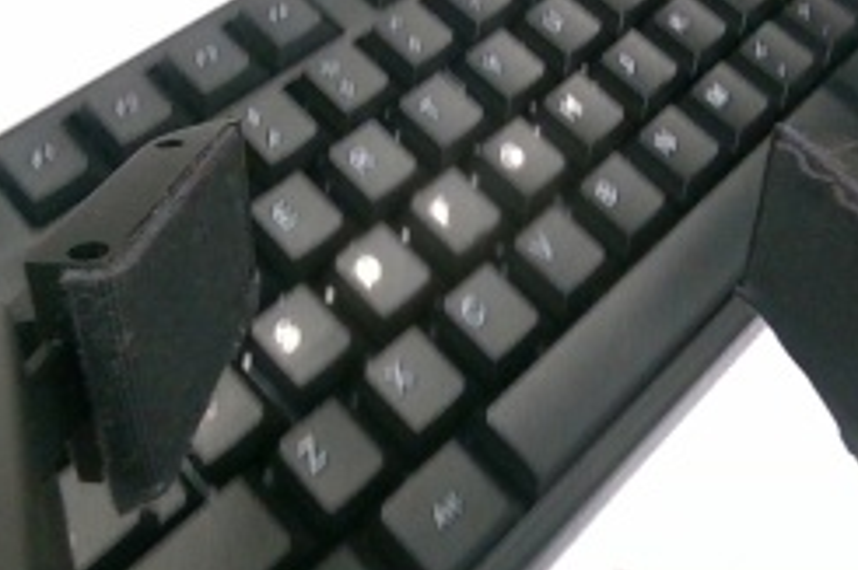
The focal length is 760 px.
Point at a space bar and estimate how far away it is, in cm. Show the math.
Position in the image: (558, 407)
Edge pixels: (616, 289), (676, 348)
Size in pixels = sqrt((676 - 616)^2 + (348 - 289)^2) = 84 px
Real size: about 1.5 cm
Distance = focal length * real size / size in pixels = 760 * 1.5 / 84 = 13.6 cm
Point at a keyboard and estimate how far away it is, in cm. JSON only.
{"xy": [509, 78], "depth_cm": 16.2}
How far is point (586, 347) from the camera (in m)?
0.139
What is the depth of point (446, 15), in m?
0.172
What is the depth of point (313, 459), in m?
0.125
